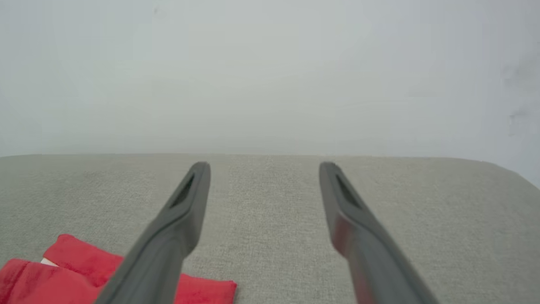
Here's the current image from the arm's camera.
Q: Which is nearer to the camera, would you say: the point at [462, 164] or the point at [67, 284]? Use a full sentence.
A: Weighing the point at [462, 164] against the point at [67, 284] for camera distance, the nearer is the point at [67, 284].
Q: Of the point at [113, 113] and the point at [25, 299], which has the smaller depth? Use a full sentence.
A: Of the point at [113, 113] and the point at [25, 299], nearest the camera position is the point at [25, 299].
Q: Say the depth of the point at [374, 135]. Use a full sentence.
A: From where the picture was taken, the point at [374, 135] is about 640 mm away.
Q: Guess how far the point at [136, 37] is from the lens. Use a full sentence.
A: The depth of the point at [136, 37] is 602 mm.
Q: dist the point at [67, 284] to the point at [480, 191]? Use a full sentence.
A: In the real scene, the point at [67, 284] and the point at [480, 191] are separated by 501 mm, point to point.
